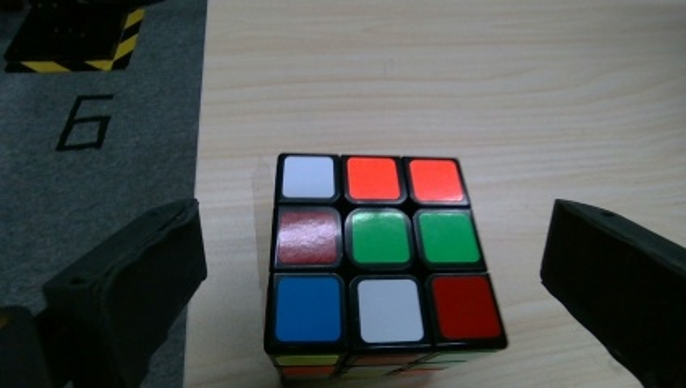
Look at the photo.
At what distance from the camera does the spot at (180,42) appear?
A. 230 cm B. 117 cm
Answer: B
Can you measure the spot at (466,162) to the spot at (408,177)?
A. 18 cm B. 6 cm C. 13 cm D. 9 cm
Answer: D
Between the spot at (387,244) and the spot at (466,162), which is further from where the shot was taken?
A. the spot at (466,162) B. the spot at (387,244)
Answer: A
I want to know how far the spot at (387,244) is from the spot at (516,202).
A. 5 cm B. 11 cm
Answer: B
